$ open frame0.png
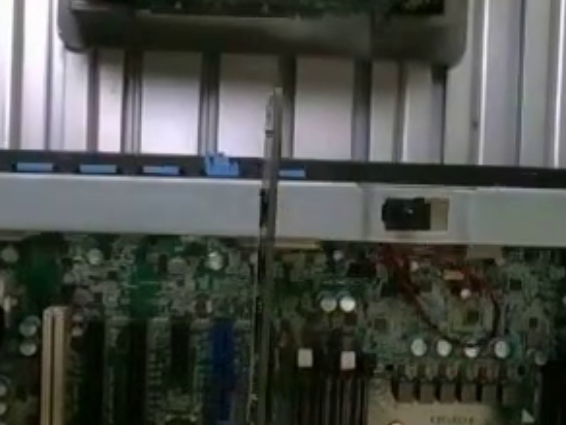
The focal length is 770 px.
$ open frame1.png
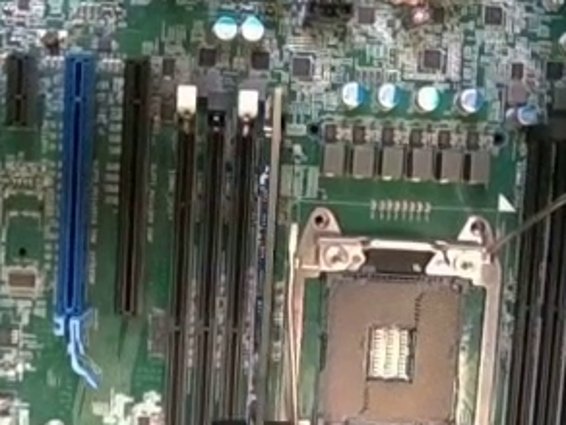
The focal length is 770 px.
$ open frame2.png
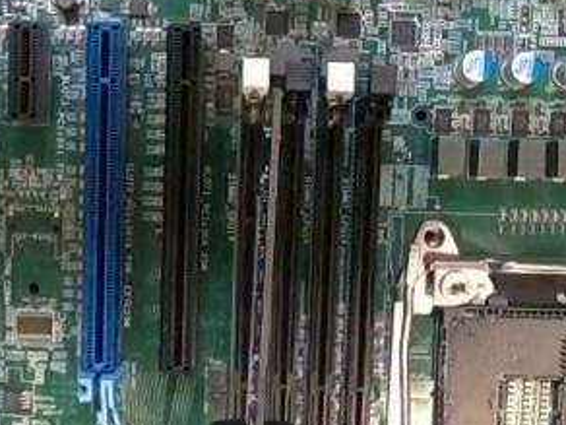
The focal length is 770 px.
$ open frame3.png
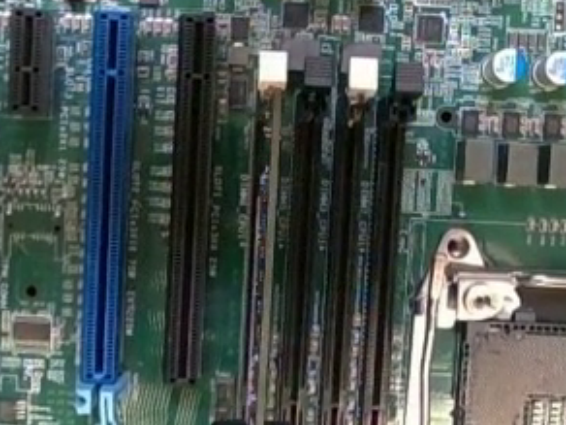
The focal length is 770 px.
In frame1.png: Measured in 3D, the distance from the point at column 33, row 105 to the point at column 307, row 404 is 0.15 m.
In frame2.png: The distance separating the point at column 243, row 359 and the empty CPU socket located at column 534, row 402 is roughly 0.08 m.
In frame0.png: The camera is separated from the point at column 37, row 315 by 0.36 m.
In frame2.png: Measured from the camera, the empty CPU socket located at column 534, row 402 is 0.21 m away.
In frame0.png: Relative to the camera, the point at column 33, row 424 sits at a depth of 0.36 m.
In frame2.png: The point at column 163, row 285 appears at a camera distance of 0.20 m.
